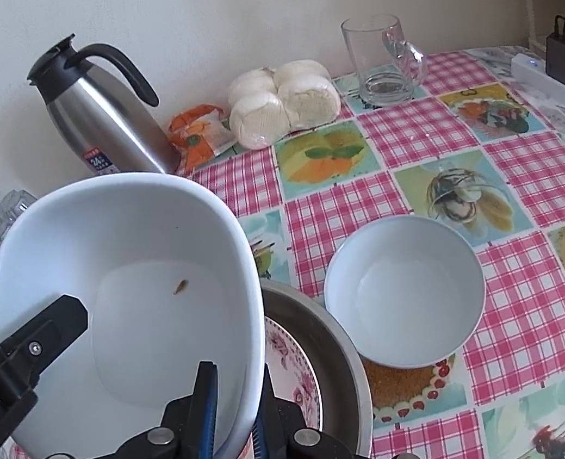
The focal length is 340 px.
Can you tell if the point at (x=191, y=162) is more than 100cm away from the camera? Nope
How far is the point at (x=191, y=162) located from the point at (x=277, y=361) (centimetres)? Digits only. 32.9
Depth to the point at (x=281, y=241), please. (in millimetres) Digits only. 343
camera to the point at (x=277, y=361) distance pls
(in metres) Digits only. 0.226
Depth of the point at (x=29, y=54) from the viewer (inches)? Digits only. 16.2
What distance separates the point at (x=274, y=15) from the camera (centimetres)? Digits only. 47.0
